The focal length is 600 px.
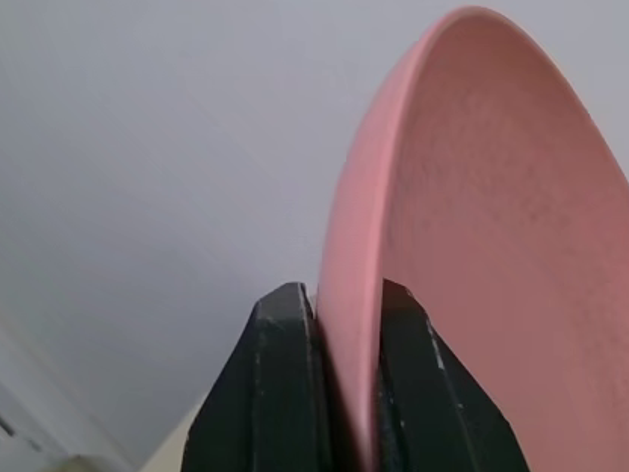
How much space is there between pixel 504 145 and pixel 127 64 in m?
0.746

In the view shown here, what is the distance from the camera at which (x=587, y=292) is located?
19.7 centimetres

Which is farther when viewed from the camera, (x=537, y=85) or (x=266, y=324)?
(x=537, y=85)

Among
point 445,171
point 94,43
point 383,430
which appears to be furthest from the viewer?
point 94,43

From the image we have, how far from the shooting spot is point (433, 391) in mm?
66

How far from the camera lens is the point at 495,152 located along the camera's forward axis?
6.71 inches

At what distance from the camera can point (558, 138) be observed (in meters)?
0.193

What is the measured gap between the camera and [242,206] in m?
0.858

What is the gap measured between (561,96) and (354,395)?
150 mm

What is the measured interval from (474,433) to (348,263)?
2.5 cm

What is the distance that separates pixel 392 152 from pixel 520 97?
0.109 meters

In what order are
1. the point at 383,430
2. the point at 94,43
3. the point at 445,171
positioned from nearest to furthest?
the point at 383,430 < the point at 445,171 < the point at 94,43

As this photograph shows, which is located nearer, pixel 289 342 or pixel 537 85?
pixel 289 342

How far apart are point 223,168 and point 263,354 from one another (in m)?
0.790

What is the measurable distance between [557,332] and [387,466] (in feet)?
0.445

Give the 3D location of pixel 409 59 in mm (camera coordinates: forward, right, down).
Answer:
(105, 16, -30)

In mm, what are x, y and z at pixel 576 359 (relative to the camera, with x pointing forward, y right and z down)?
(186, 79, 38)

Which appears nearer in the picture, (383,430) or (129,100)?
(383,430)

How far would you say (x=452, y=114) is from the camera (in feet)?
0.497

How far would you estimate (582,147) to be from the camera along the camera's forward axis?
0.656 feet

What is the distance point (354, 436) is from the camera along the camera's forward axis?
6.6cm

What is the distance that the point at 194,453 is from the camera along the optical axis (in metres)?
0.060

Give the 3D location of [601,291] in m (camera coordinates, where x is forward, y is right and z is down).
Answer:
(0.201, 0.093, 0.018)
